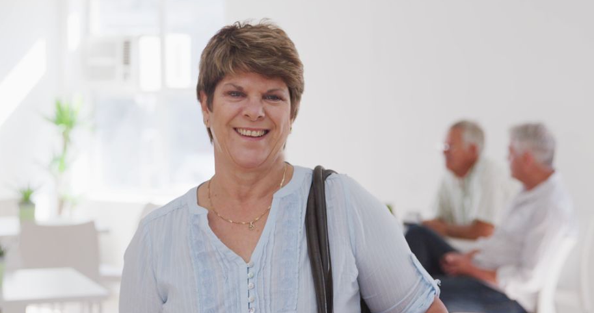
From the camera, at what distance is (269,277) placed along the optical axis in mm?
1712

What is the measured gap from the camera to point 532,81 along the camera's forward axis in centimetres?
634

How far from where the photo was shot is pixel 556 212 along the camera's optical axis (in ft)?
13.4

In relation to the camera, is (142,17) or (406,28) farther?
(142,17)

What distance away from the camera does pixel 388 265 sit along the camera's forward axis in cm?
170

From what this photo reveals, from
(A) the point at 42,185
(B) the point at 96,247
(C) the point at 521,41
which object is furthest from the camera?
(A) the point at 42,185

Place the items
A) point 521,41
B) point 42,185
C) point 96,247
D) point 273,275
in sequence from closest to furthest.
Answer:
point 273,275 → point 96,247 → point 521,41 → point 42,185

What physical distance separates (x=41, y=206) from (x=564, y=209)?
5376 millimetres

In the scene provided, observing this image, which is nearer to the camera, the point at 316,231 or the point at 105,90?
the point at 316,231

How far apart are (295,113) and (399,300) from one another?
457 millimetres

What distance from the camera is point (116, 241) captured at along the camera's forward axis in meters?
8.18

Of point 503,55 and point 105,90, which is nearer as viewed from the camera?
point 503,55

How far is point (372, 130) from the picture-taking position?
23.3 ft

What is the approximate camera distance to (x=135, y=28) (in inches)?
330

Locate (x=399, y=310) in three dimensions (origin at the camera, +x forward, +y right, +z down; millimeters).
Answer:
(1718, 201, 303)

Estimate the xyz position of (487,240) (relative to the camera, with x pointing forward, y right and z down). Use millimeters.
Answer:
(4224, 922, 407)

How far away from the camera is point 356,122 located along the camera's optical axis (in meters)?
7.18

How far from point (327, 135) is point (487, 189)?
2.64 meters

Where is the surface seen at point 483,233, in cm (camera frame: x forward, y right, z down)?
(476, 102, 42)

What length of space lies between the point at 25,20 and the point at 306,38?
257 cm

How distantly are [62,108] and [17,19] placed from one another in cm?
88

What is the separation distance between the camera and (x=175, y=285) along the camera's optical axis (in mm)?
1740

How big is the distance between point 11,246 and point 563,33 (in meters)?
4.01
